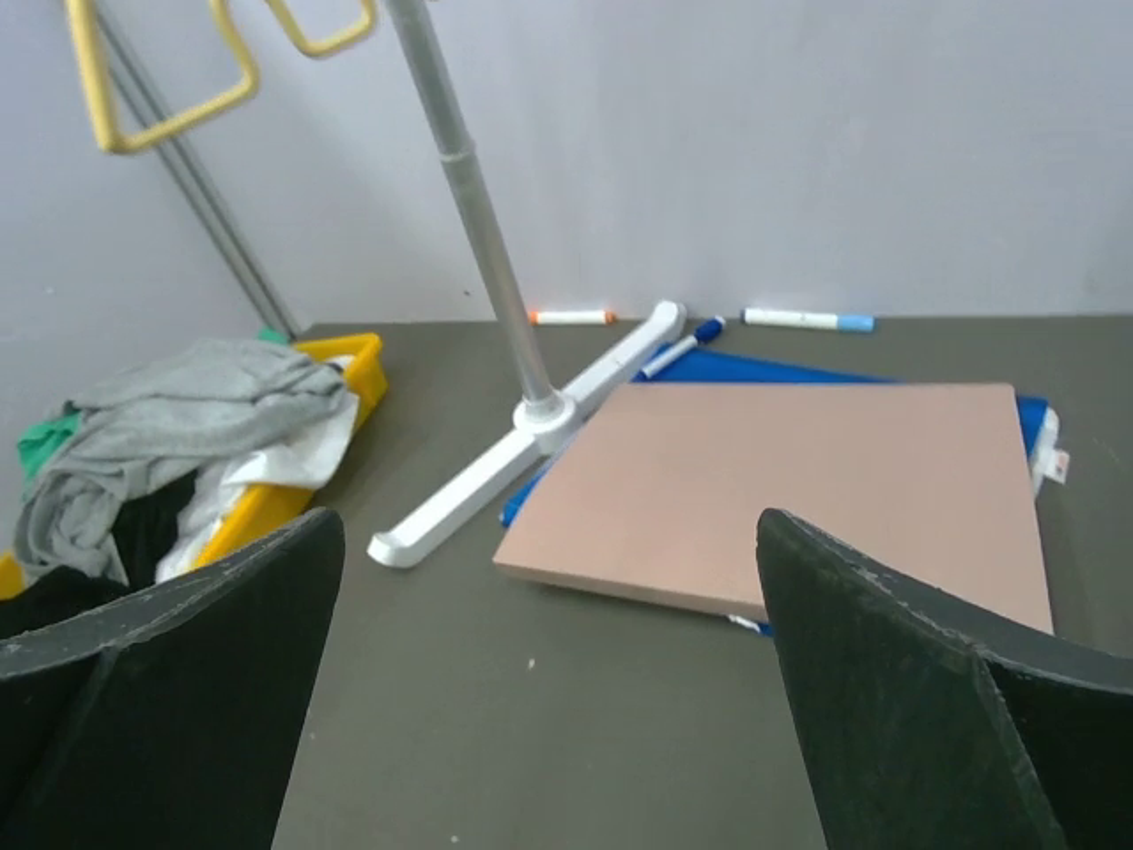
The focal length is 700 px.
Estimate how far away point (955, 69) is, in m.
0.477
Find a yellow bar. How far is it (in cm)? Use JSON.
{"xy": [112, 140], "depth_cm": 23.0}
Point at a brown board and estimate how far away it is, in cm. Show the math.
Location: (907, 470)
Edges: (538, 484), (1032, 508)
Apparent size = sqrt((1032 - 538)**2 + (508 - 484)**2) = 495 px
Actual size ~ 30.6 cm
Depth = focal length * actual size / apparent size = 700 * 30.6 / 495 = 43.3 cm
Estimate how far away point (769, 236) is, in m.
0.615
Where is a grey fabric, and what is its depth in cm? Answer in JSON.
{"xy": [231, 397], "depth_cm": 59.9}
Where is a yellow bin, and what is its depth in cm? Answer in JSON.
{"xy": [269, 505], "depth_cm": 58.3}
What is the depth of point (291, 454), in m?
0.598
